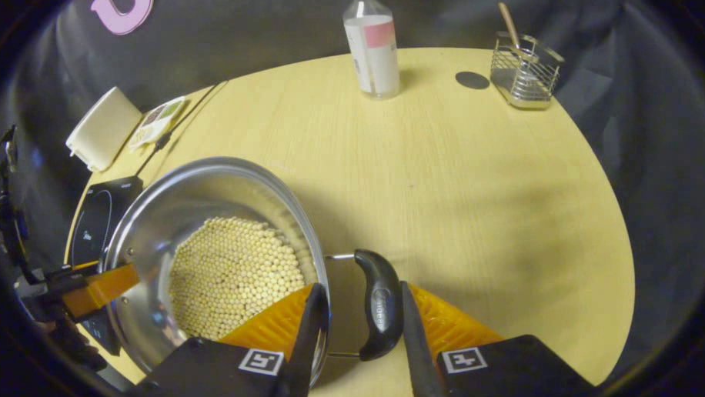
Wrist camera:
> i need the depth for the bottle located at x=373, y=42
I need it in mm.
233
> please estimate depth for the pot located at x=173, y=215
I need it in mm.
215
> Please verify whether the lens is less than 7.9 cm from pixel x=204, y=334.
No.
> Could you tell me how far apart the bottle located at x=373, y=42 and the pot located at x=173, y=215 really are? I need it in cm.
31.6
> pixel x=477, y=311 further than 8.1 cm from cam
Yes.
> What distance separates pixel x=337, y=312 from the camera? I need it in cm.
19.6
